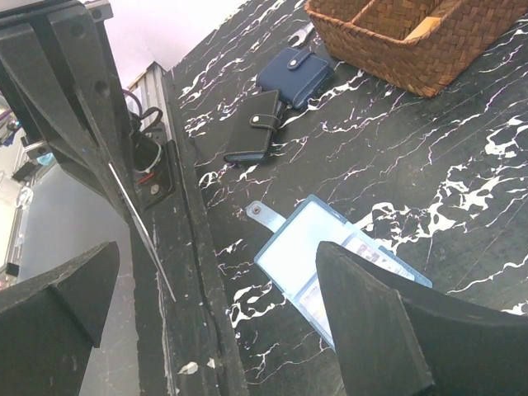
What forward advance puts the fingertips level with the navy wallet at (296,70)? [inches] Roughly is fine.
The navy wallet at (296,70): 15 inches.
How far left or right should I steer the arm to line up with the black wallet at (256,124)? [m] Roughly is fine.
For the black wallet at (256,124): 0.05 metres to the right.
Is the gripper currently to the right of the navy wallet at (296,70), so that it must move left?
No.
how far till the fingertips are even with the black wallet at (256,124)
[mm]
326 millimetres forward.
